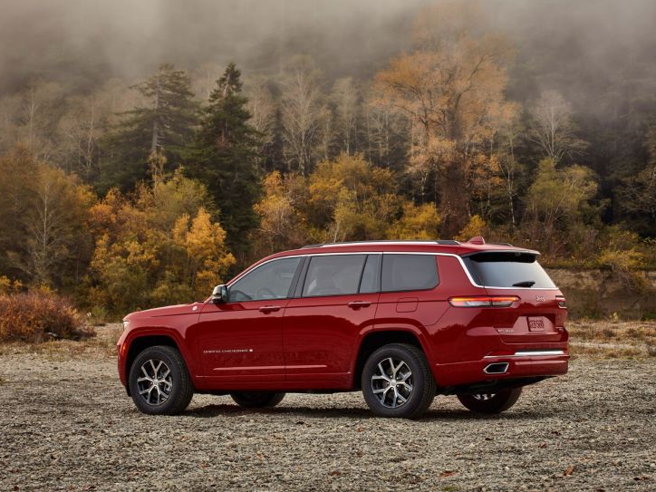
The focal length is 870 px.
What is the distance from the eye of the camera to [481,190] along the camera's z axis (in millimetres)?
62774

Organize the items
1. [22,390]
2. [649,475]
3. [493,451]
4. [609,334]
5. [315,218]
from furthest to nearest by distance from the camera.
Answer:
[315,218] → [609,334] → [22,390] → [493,451] → [649,475]

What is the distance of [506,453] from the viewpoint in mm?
7606

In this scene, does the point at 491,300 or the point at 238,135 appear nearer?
the point at 491,300

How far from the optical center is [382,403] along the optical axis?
32.4 feet

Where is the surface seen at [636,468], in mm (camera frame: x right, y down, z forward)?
(2388, 1726, 6676)

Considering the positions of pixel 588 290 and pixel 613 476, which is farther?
pixel 588 290

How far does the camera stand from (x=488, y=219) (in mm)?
73926

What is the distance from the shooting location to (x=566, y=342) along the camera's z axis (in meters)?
10.2

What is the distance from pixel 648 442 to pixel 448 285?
266cm

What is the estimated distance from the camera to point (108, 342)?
90.7ft

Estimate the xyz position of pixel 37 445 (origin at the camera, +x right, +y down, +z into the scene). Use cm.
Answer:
(-279, 192, 848)

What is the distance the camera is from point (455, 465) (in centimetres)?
706

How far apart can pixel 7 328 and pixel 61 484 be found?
2222cm

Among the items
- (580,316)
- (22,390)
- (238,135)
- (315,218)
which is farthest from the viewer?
(315,218)

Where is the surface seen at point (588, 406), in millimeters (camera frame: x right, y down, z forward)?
(3384, 2084, 11232)

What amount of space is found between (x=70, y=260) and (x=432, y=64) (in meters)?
27.9

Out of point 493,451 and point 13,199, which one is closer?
point 493,451

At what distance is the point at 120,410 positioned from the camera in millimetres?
11599

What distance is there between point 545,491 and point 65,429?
566cm

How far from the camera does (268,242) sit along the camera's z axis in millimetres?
68135

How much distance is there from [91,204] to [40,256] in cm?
1123

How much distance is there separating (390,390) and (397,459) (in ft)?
8.33
